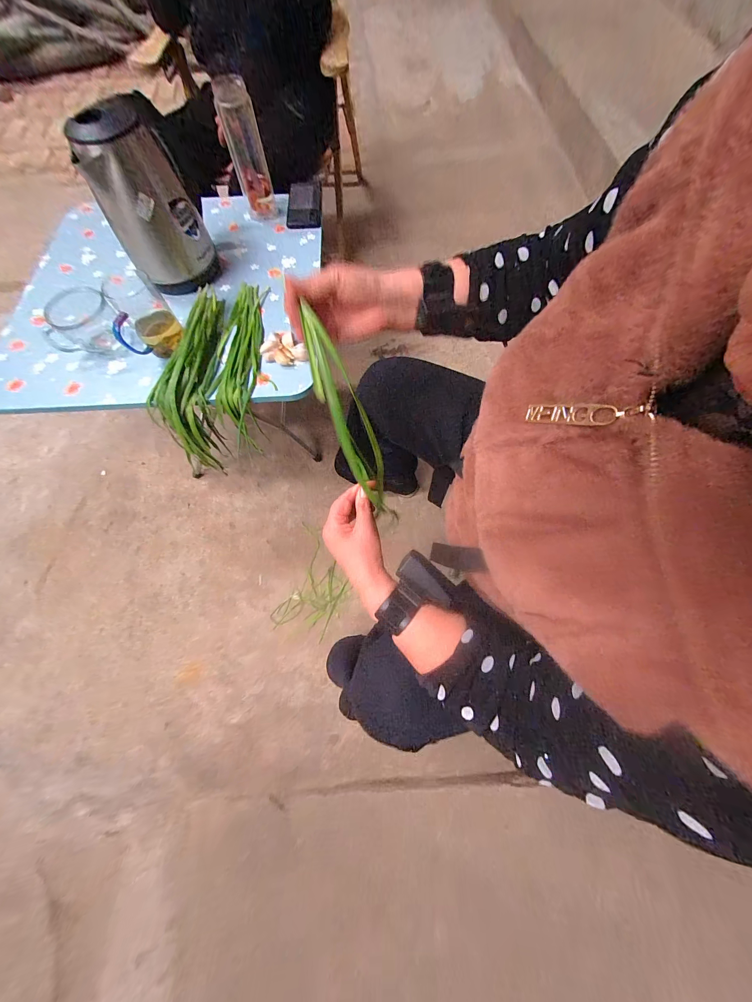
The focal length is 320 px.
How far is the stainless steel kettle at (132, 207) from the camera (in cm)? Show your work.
Endpoints: (100, 100), (183, 294)
Real span: about 36.5 cm
Span in pixels = sqrt((183 - 100)^2 + (294 - 100)^2) = 211 px
Distance from the camera = focal length * real span / span in pixels = 320 * 36.5 / 211 = 55.4 cm
